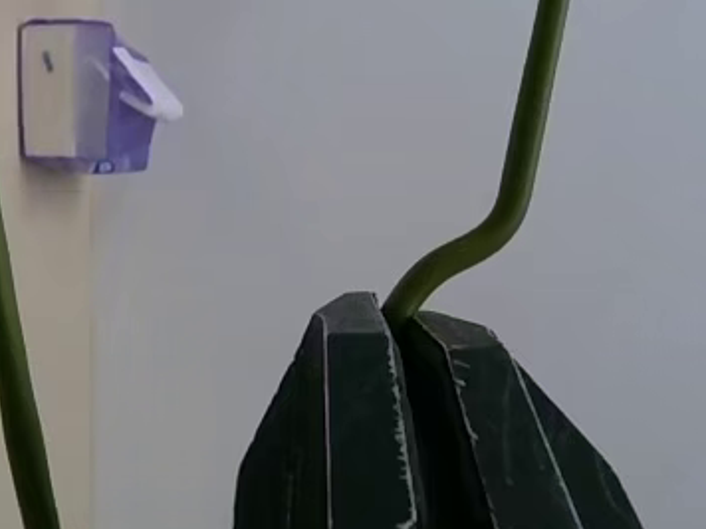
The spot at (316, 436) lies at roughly 6.6 cm from the camera.
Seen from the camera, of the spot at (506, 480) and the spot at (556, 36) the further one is the spot at (556, 36).
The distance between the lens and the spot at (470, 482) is 6.4 cm.
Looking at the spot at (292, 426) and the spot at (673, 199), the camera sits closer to the spot at (292, 426).
